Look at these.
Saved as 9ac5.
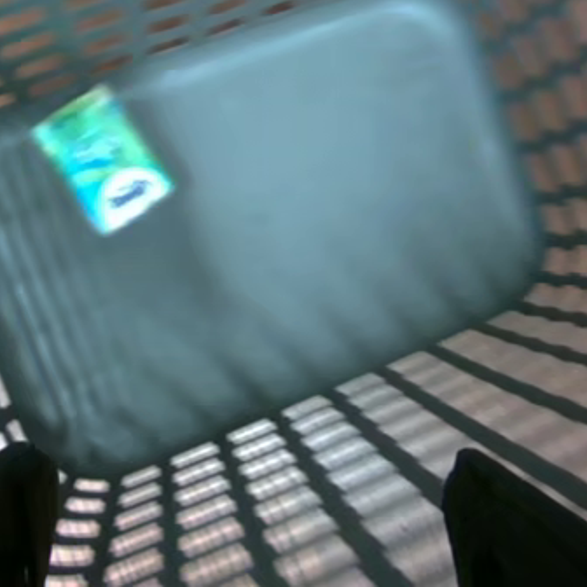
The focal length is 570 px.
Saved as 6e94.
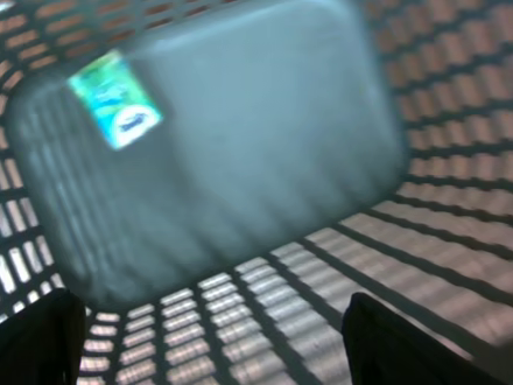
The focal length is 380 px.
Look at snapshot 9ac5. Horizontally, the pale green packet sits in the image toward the left.
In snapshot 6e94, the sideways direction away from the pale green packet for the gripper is right.
